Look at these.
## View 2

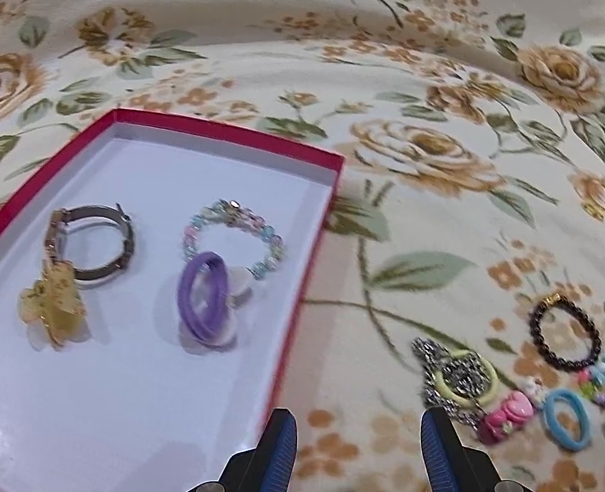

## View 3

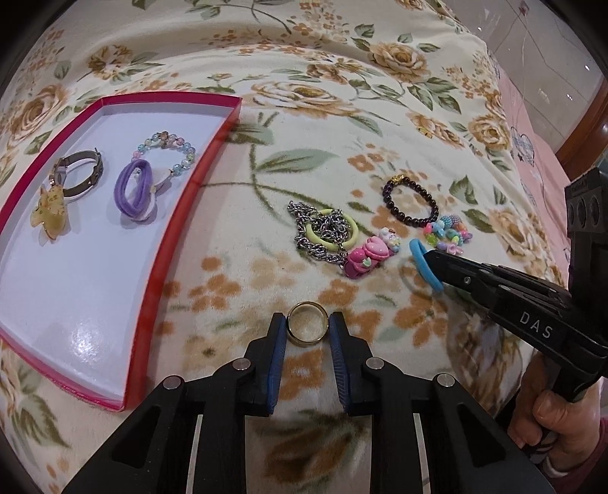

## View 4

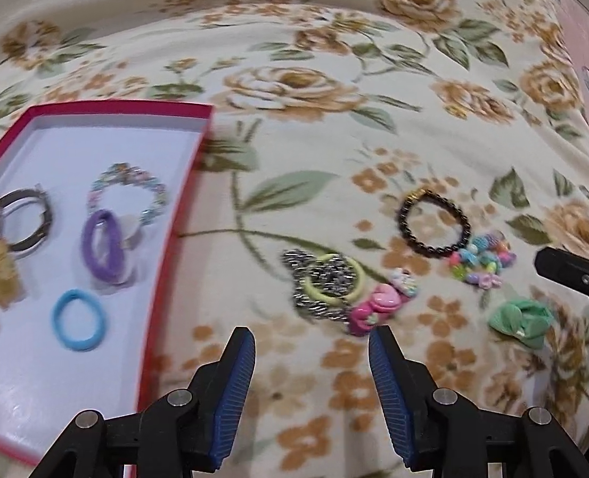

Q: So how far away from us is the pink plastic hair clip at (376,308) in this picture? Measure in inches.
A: 7 inches
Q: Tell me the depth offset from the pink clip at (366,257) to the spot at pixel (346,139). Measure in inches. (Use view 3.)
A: 3 inches
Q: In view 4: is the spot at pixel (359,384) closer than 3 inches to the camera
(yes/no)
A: no
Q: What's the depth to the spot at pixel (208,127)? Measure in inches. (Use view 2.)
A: 12 inches
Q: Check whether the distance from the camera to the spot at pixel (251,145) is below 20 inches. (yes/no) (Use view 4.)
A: yes
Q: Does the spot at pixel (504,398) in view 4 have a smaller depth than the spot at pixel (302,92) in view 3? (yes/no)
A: yes
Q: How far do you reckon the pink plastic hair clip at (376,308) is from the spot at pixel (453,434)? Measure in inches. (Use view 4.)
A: 5 inches
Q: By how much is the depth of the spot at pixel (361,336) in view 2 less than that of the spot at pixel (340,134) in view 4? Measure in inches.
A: 3 inches
